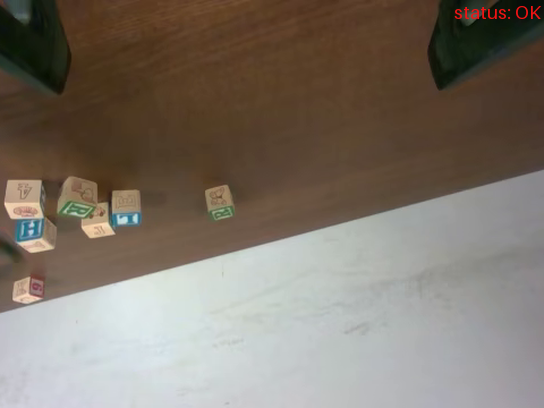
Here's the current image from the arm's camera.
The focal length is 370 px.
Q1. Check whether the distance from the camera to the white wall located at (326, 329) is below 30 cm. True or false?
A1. False

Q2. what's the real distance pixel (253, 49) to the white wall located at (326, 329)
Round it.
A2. 42 cm

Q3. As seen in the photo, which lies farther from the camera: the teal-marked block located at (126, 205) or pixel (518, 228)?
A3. Pixel (518, 228)

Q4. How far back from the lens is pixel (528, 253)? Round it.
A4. 58 cm

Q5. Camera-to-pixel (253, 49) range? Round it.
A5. 29 cm

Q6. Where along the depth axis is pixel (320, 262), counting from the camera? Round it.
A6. 61 cm

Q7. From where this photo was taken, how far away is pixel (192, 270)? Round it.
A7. 63 cm

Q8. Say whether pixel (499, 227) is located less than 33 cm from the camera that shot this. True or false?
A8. False

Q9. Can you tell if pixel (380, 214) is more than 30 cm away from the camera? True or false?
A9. True

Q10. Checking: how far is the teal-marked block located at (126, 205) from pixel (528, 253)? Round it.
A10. 58 cm

